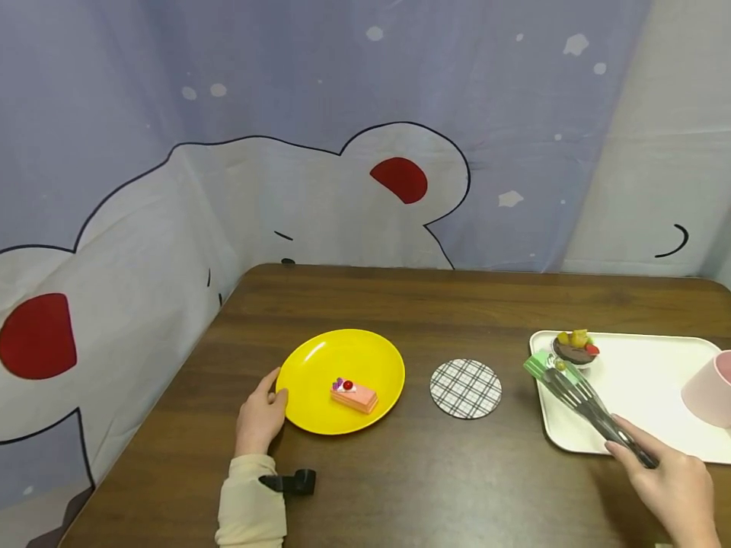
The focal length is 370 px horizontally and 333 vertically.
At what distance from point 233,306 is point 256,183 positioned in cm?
27.4

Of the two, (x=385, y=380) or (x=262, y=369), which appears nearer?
(x=385, y=380)

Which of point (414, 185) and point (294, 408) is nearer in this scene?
point (294, 408)

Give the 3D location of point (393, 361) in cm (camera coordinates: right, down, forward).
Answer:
(4.6, 15.5, 59.7)

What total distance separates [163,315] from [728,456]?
2.831 ft

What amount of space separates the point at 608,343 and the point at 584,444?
0.206 metres

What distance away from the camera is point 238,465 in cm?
45.9

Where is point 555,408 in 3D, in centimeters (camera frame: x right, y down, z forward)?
(27.6, 21.6, 51.3)

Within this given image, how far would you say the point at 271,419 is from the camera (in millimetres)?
508

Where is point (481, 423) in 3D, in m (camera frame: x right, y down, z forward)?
(0.170, 0.243, 0.530)

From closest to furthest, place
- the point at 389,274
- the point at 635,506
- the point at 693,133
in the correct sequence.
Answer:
the point at 635,506
the point at 693,133
the point at 389,274

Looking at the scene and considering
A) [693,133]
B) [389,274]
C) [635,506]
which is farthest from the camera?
[389,274]

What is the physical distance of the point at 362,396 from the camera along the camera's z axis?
1.781ft

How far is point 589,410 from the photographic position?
0.437 meters

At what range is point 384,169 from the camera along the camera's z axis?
0.662 m

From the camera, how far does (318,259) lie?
0.864m

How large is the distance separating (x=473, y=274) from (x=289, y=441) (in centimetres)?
49.6

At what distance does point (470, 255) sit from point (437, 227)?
0.354 feet

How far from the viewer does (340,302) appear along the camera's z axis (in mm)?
763

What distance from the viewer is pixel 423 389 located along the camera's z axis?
576 mm

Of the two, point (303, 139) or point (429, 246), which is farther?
point (429, 246)

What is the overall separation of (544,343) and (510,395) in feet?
0.367

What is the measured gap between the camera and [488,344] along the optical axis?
630mm
